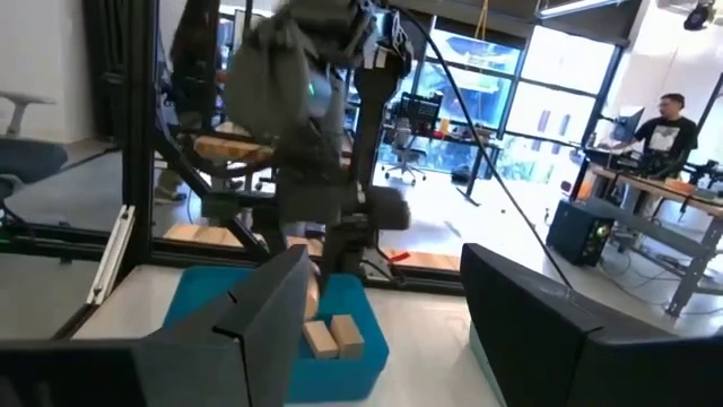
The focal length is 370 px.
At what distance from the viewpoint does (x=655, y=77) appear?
4239 millimetres

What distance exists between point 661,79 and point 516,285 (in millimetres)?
5521

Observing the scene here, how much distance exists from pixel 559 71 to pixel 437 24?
1673mm

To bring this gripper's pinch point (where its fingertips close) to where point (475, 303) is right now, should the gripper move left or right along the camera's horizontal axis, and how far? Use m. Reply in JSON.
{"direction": "right", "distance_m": 0.020}

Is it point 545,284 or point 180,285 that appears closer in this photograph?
point 545,284

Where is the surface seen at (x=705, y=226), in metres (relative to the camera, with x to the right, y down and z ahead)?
(2.575, 0.199, 2.722)

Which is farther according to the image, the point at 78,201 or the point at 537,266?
the point at 537,266

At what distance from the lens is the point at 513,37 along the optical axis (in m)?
4.381

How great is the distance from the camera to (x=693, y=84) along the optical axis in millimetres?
3852

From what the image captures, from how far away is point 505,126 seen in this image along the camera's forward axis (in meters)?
4.667

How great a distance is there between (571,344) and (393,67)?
1.735ft

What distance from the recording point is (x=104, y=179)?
9.833 ft

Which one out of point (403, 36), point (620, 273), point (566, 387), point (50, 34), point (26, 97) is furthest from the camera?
point (620, 273)

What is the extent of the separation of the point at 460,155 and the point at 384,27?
4186 mm

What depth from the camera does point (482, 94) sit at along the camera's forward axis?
14.916 ft

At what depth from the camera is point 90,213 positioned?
237.3 centimetres

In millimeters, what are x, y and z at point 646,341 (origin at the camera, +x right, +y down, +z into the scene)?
(40, 20, 51)

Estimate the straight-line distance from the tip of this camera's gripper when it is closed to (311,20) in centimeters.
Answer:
25.8

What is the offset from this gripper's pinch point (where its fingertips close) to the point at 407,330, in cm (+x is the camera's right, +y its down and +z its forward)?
(6.3, 18.5, 46.6)

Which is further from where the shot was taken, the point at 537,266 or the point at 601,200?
the point at 601,200

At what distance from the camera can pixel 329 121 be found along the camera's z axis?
1.036ft

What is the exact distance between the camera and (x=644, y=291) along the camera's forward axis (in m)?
2.884

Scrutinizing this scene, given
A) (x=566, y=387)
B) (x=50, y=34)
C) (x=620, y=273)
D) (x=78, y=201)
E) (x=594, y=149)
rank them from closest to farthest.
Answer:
1. (x=566, y=387)
2. (x=78, y=201)
3. (x=50, y=34)
4. (x=620, y=273)
5. (x=594, y=149)

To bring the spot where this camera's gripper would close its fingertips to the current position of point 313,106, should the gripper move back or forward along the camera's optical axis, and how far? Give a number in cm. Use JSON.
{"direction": "forward", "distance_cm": 16.8}

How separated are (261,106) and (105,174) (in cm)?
356.4

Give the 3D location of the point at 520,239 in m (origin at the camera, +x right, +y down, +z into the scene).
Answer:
(1.559, 0.380, 3.582)

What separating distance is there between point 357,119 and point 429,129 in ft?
12.008
